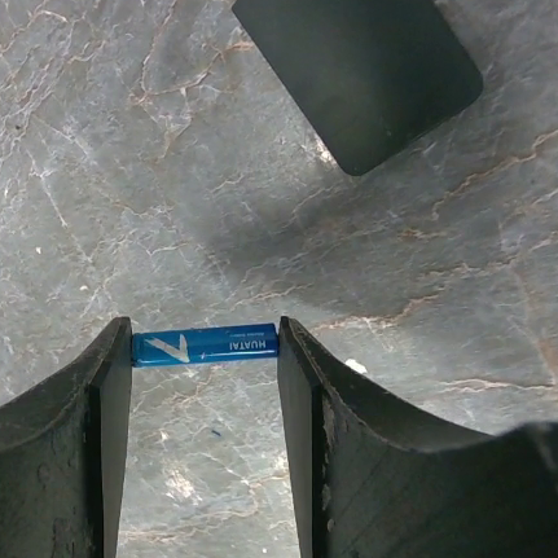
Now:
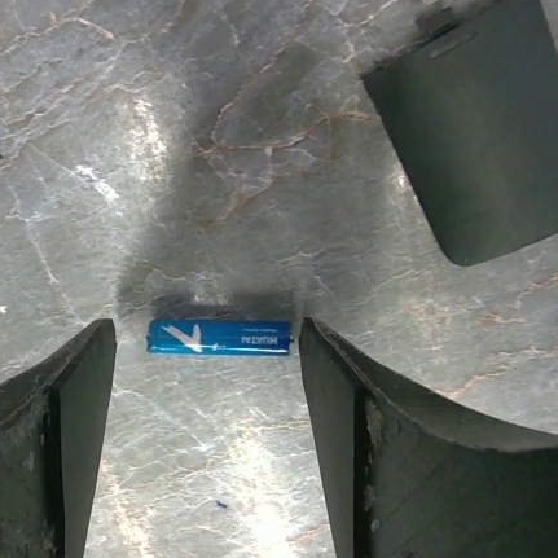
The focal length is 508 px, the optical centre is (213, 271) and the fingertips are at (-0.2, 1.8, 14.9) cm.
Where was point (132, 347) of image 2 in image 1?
[123, 278]
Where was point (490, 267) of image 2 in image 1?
[395, 177]
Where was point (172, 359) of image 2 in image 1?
[152, 288]
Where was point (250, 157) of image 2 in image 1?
[171, 99]
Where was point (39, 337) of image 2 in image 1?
[63, 272]
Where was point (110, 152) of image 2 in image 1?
[80, 112]
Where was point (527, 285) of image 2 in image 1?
[439, 194]
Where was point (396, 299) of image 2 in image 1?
[316, 219]
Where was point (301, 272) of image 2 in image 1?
[230, 199]
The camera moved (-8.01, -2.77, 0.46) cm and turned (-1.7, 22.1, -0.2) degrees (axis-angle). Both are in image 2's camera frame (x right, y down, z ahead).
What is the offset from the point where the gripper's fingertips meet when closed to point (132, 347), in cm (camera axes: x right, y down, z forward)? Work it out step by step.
Match in image 1: (123, 278)
Lens distortion: small
With the camera's turn undone = (123, 278) rotated by (1.7, -22.1, 0.2) degrees = (-106, 262)
Shift in x = -106 - 132 = -238 px
Pixels from centre = -106 - 213 = -319 px
Depth = (focal length * move right - pixels from centre * move ahead) / shift = (508 * (-8.01) - (-319) * 0.46) / (-238) = (-4069.08 - (-146.74)) / (-238) = -3922.34 / (-238) = 16.5 cm
Right of the camera = (x - centre x) * depth / focal length = (132 - 213) * 16.5 / 508 = -2.6 cm
Down from the camera = (y - centre y) * depth / focal length = (347 - 271) * 16.5 / 508 = 2.5 cm
Offset = (right, down, depth) - fingertips = (-2.6, 2.5, 16.5) - (-0.2, 1.8, 14.9) = (-2.4, 0.7, 1.6) cm
Is that point where the fingertips would close? maybe
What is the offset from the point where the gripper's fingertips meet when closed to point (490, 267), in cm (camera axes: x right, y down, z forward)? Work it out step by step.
Match in image 1: (395, 177)
Lens distortion: small
With the camera's turn undone = (395, 177) rotated by (1.7, -22.1, 0.2) degrees = (193, 167)
Shift in x = 193 - 490 = -297 px
Pixels from centre = 193 - 213 = -20 px
Depth = (focal length * move right - pixels from centre * move ahead) / shift = (508 * (-8.01) - (-20) * 0.46) / (-297) = (-4069.08 - (-9.2)) / (-297) = -4059.88 / (-297) = 13.7 cm
Right of the camera = (x - centre x) * depth / focal length = (490 - 213) * 13.7 / 508 = 7.5 cm
Down from the camera = (y - centre y) * depth / focal length = (267 - 271) * 13.7 / 508 = -0.1 cm
Offset = (right, down, depth) - fingertips = (7.5, -0.1, 13.7) - (-0.2, 1.8, 14.9) = (7.7, -1.9, -1.2) cm
Is that point where the fingertips would close? no
